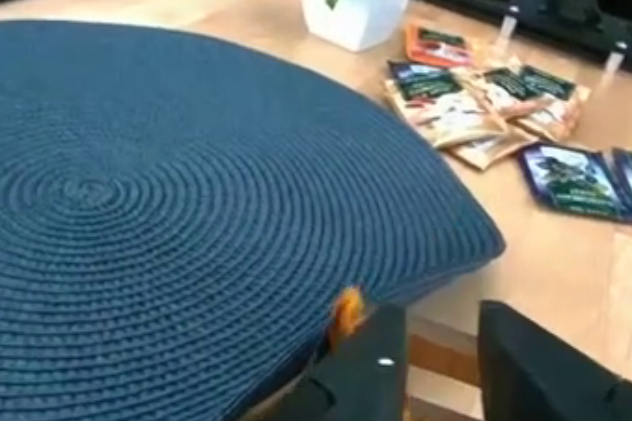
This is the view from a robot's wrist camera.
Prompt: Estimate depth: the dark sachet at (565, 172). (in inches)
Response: 15.0 in

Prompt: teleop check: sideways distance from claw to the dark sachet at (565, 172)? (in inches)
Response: right by 4.4 in

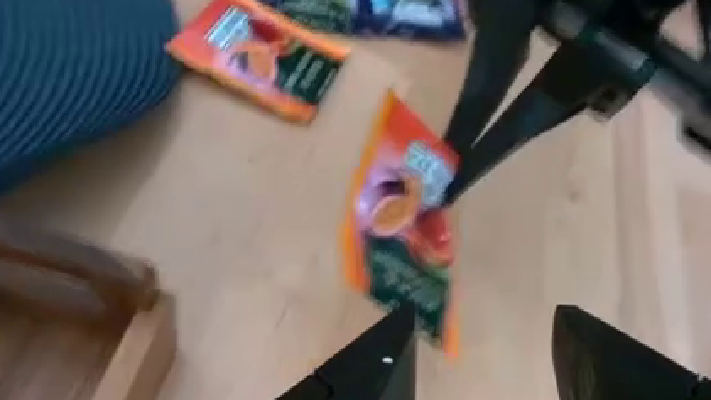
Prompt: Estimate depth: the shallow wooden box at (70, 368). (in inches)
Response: 7.1 in

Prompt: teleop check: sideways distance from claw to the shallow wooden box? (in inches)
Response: left by 5.0 in

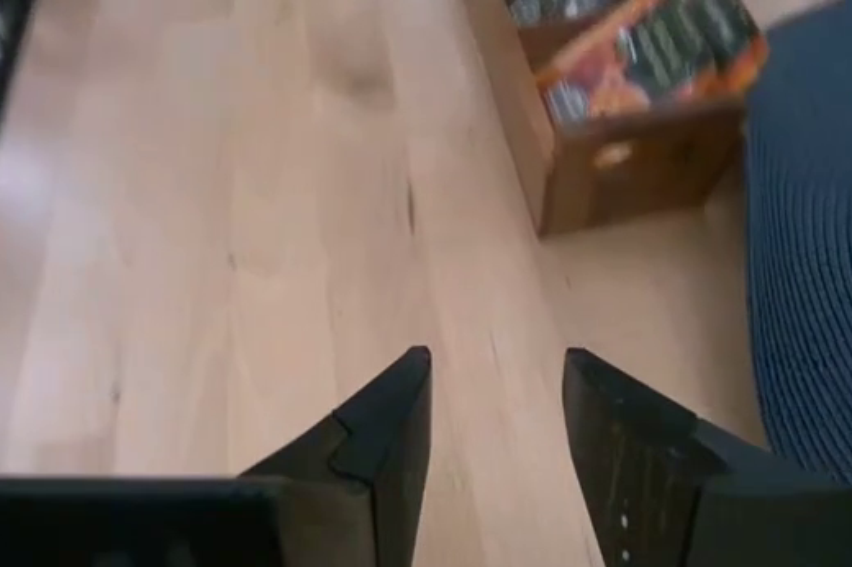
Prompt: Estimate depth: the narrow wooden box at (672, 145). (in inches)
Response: 8.0 in

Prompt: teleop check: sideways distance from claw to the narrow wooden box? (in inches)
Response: right by 2.9 in

